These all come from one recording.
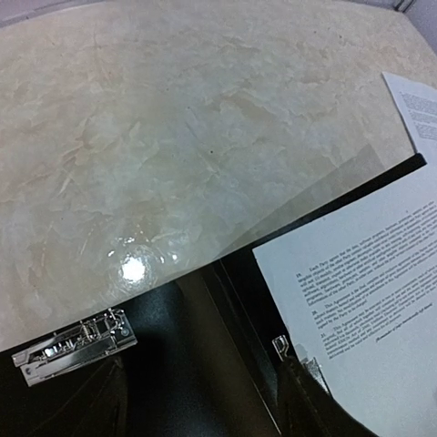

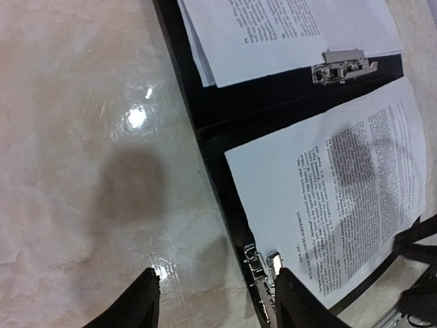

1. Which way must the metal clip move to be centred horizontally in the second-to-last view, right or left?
right
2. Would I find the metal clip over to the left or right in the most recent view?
right
